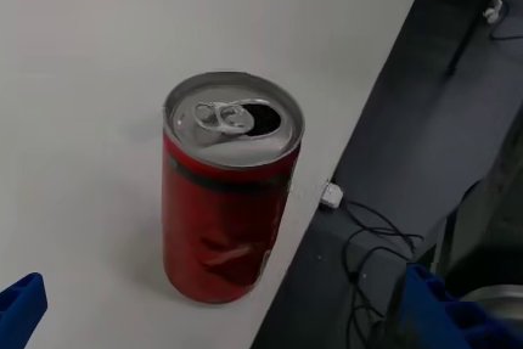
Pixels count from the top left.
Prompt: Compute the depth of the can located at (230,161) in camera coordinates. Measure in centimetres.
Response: 16.3

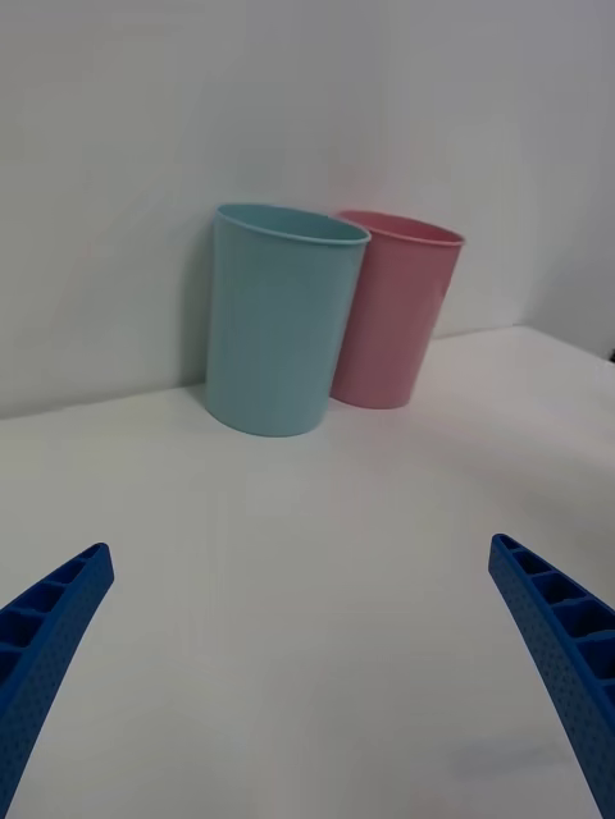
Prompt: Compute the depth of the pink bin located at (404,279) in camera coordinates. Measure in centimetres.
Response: 58.7

